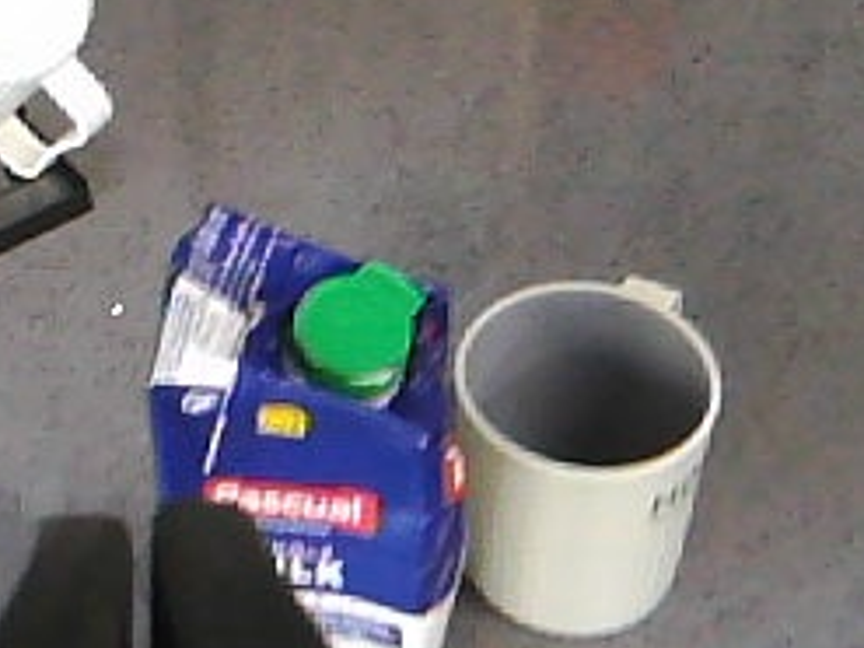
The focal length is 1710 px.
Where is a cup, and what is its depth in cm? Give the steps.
Location: (589, 383)
Endpoints: (582, 281), (601, 630)
Size in the image = √((601 - 582)² + (630 - 281)²) = 350 px
Actual size ≈ 11.8 cm
Depth = focal length × actual size / size in the image = 1710 × 11.8 / 350 = 57.7 cm
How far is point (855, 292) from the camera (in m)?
0.688
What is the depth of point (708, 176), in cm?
74.4
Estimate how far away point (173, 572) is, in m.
0.102
